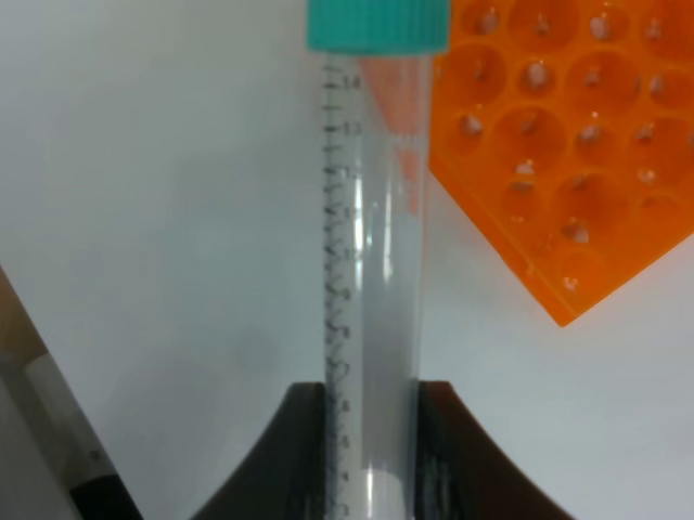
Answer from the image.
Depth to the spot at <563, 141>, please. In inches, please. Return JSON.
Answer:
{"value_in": 10.7}
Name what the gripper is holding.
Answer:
A clear capped tube
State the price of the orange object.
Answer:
I can't tell its price from the photo.
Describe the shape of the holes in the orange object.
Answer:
The holes are round.
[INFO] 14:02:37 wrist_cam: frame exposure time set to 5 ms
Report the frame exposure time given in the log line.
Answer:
5 ms
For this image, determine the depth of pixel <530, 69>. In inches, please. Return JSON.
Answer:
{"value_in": 11.2}
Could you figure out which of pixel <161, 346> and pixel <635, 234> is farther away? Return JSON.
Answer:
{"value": "pixel <161, 346>"}
